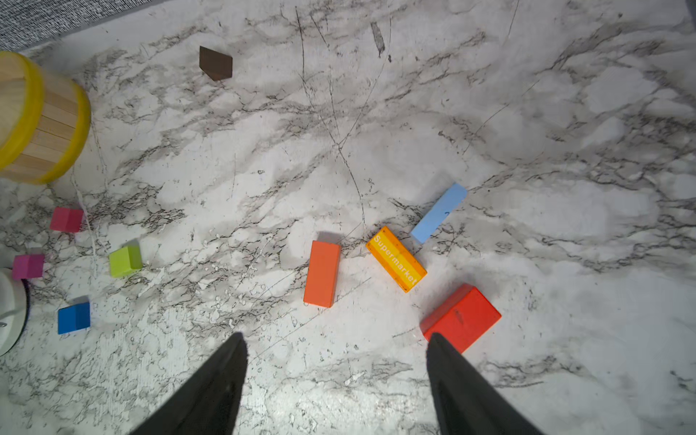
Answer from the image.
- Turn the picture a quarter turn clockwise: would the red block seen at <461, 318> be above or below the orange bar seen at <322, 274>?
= below
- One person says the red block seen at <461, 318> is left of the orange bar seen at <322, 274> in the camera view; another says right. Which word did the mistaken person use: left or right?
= left
